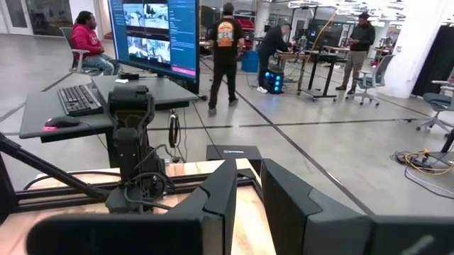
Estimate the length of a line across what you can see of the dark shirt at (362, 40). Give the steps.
Real span ≈ 49.4 cm
Endpoints: (362, 25), (362, 50)
Apparent span = 50 − 25 = 25 px
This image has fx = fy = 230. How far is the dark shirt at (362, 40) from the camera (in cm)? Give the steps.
Distance from the camera = focal length × real span / apparent span = 230 × 49.4 / 25 = 454.5 cm
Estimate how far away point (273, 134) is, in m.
3.314
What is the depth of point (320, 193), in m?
0.070
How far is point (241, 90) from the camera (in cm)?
519.8
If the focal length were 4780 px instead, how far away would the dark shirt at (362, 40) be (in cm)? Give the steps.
Distance from the camera = focal length × real span / apparent span = 4780 × 49.4 / 25 = 9445.3 cm
